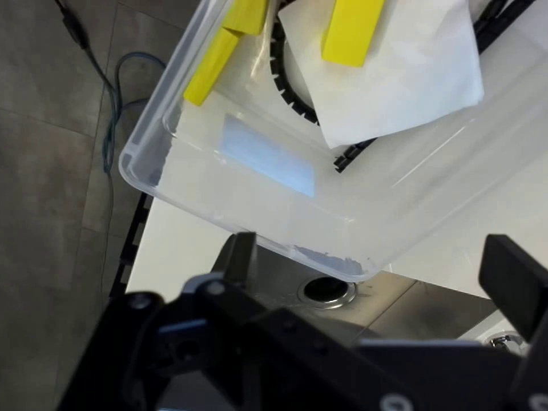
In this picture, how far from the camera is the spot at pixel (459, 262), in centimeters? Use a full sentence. The distance from the camera to the spot at pixel (459, 262) is 49.8 cm.
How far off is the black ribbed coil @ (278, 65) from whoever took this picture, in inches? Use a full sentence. From where the picture was taken, the black ribbed coil @ (278, 65) is about 12.3 in away.
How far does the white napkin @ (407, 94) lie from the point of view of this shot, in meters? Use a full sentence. Along the camera's viewing axis, the white napkin @ (407, 94) is 0.322 m out.
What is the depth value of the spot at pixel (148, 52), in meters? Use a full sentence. The range from the camera to the spot at pixel (148, 52) is 1.227 m.
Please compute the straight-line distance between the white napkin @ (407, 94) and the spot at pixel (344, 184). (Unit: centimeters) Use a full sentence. Between the white napkin @ (407, 94) and the spot at pixel (344, 184), the distance is 11.2 cm.
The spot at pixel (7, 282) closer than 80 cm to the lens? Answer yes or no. No.
